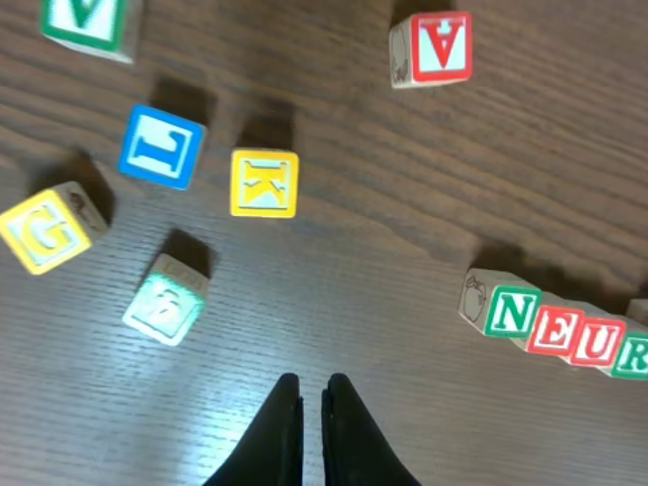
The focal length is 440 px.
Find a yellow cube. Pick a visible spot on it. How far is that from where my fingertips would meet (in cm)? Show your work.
Where the fingertips would meet: pixel (303, 398), depth ≈ 9.5 cm
Yellow cube: pixel (265, 181), depth ≈ 20.1 cm
Ahead = object depth - fingertip depth = 20.1 - 9.5 = 10.6 cm
Right of the fingertips ≈ -1.9 cm
Down from the fingertips ≈ -6.2 cm
Total distance = √(ahead² + right² + down²) = √(10.6² + (-1.9)² + (-6.2)²) = 12.4 cm
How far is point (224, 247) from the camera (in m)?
0.236
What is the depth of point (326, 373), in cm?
26.5
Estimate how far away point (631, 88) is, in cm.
25.0
